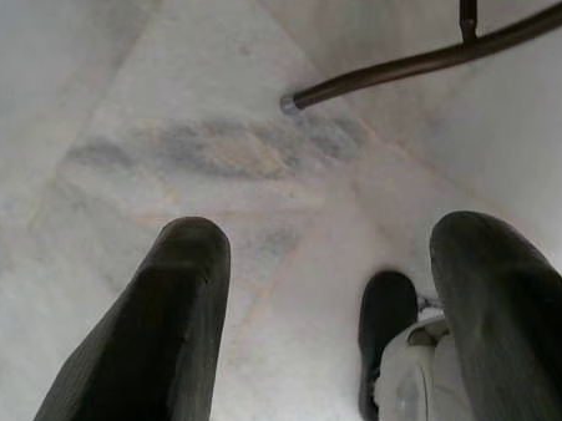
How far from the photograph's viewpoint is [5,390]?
0.667 metres

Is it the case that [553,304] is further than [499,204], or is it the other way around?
[499,204]

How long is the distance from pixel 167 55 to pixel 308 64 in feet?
0.602

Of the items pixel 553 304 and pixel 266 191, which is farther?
pixel 266 191

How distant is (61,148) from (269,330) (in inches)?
14.06

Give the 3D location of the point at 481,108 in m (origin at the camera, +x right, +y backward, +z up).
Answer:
(0.250, -0.627, 0.127)

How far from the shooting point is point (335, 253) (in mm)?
637

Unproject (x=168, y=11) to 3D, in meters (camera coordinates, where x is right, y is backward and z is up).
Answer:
(-0.146, -0.670, 0.259)

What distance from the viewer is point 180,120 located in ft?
2.172

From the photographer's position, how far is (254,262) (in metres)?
0.643

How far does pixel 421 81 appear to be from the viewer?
2.067 ft

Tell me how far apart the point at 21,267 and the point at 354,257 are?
428 mm

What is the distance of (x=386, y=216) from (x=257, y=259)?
172 millimetres

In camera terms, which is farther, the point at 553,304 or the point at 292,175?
the point at 292,175

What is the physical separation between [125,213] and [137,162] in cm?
6.7

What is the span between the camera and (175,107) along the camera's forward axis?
2.172 ft

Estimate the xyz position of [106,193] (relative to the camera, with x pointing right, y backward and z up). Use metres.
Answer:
(-0.223, -0.660, 0.021)

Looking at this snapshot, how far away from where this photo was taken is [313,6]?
26.01 inches

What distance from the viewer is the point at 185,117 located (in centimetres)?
66.2

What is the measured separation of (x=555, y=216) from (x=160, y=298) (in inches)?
26.14

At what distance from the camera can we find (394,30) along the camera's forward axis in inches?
25.01
